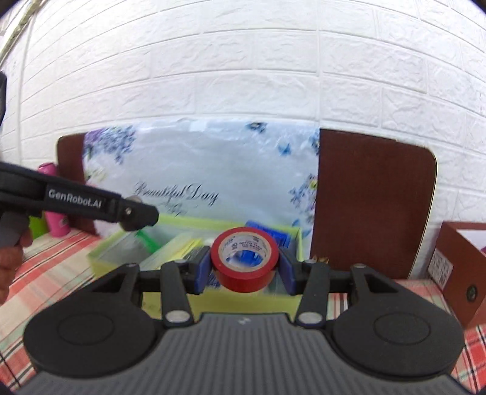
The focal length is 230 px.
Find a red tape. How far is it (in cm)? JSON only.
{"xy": [238, 279], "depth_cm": 10.9}
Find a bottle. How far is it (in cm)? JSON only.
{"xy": [58, 224], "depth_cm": 44.7}
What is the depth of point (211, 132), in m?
0.339
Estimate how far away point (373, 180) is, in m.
0.300
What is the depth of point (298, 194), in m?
0.333
